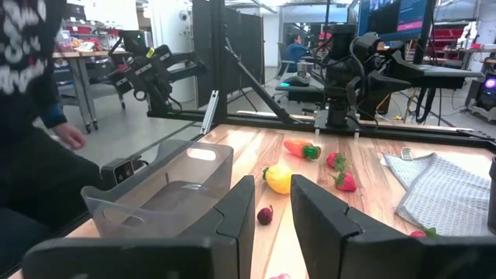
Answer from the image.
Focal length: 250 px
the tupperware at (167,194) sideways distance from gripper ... Left: 0.153 metres.
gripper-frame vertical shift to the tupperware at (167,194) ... Down: 0.186 metres.
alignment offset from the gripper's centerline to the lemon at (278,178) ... Right: 0.038 metres, then down: 0.149 metres.
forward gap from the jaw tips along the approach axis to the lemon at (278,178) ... 0.272 metres.
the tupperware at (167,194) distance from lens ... 0.436 metres.
